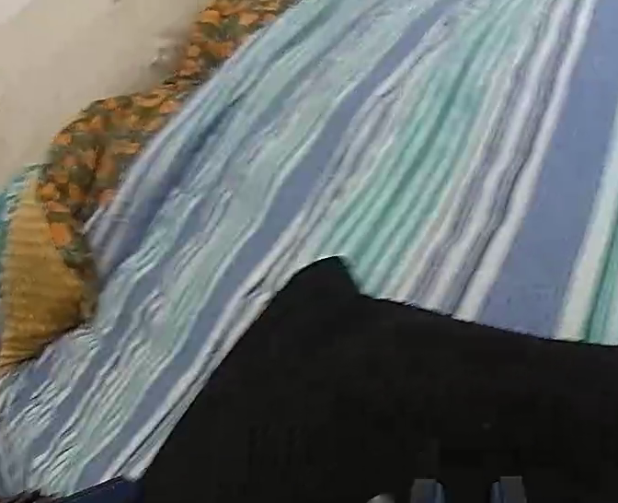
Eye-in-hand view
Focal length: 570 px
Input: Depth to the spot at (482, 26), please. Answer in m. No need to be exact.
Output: 0.64 m
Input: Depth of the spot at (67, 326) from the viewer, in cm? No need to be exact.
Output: 81 cm
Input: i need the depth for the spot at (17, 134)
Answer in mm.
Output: 1084 mm
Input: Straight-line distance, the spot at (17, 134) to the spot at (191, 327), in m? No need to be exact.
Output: 0.82 m
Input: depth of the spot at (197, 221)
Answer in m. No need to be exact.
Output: 0.74 m
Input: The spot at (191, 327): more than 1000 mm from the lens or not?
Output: no
